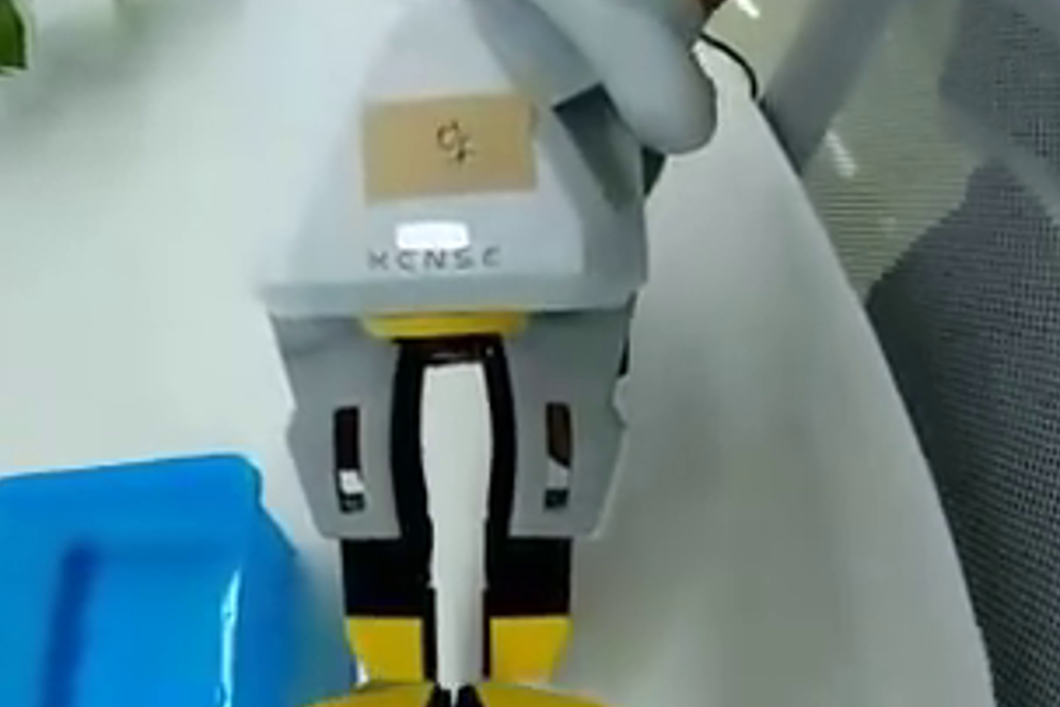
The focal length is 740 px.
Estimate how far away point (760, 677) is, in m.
0.210
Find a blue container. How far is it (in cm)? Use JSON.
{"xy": [134, 617], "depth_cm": 25.8}
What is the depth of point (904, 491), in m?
0.237
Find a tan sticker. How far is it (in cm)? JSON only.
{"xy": [446, 145], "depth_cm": 10.4}
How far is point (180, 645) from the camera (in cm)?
24.8
